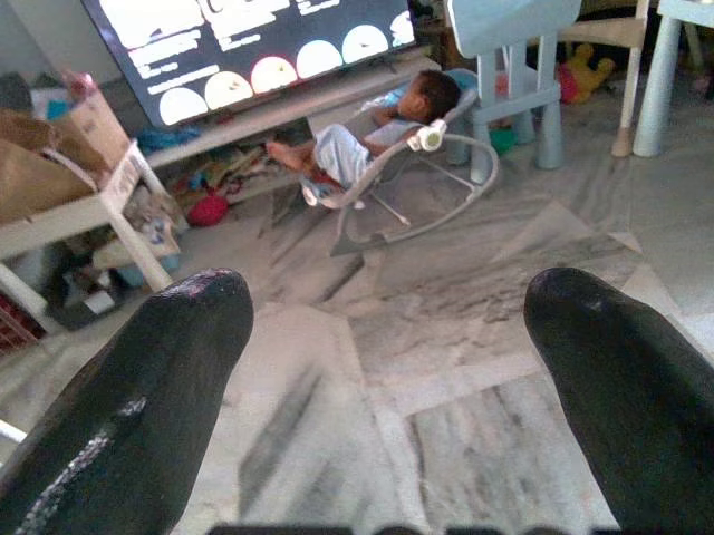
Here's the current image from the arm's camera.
greater camera distance (the spot at pixel 243,475, the spot at pixel 365,255) - The spot at pixel 365,255.
depth at the spot at pixel 190,332 - 7.3 cm.
the spot at pixel 658,55 depth from viewpoint - 118.7 cm.
the spot at pixel 191,340 depth (from camera) - 7.3 cm.
d(the spot at pixel 658,55, the spot at pixel 365,255) - 94.9 cm.
camera range to the spot at pixel 437,310 - 111.1 cm.
the spot at pixel 623,223 depth value - 116.9 cm.
the spot at pixel 623,223 to the spot at pixel 191,340 dist - 131.2 cm.
